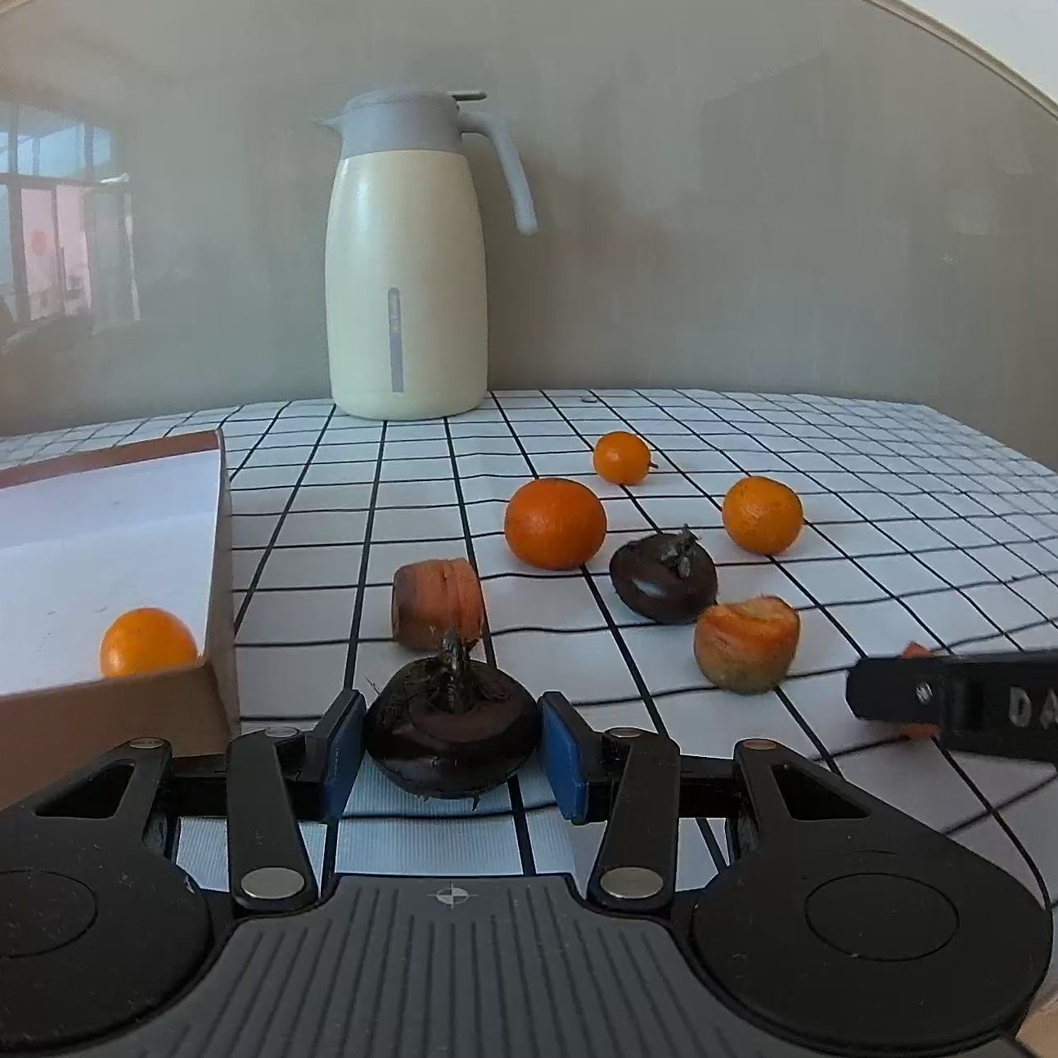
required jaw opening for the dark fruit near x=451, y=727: 3.7 cm.
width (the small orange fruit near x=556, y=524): 4.3 cm.
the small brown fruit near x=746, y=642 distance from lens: 17.3 cm.
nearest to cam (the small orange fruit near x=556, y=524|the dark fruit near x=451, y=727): The dark fruit.
